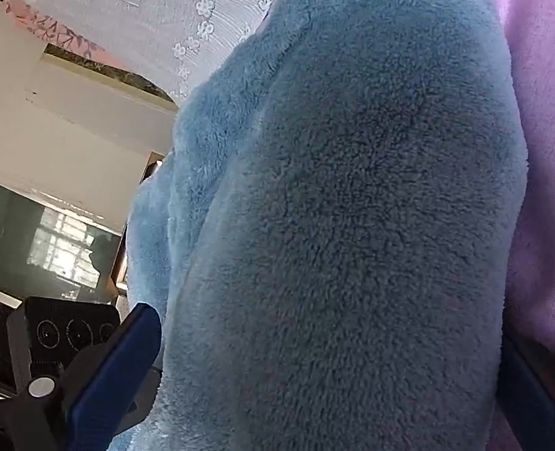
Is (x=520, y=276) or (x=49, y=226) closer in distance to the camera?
(x=520, y=276)

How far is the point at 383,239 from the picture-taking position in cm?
8.0

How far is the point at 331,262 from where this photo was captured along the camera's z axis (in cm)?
8.1

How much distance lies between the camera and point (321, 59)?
0.317ft

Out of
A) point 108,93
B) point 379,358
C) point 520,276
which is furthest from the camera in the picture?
point 108,93

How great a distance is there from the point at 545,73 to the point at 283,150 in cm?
9.2

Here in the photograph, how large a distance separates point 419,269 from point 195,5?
0.701 m

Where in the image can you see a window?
(20, 248)

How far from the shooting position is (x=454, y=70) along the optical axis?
8.5 cm

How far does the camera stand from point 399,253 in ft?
0.258

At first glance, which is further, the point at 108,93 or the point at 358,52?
the point at 108,93

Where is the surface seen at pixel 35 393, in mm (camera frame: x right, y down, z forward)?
(-60, 42, 74)

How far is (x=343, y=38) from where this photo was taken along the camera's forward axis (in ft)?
0.311

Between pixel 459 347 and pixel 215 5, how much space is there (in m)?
0.687

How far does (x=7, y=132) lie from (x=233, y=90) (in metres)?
1.782

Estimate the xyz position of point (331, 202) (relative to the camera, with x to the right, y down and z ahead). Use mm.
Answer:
(12, -5, 85)

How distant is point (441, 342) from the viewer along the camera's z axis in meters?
0.074

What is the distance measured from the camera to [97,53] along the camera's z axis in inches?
52.18
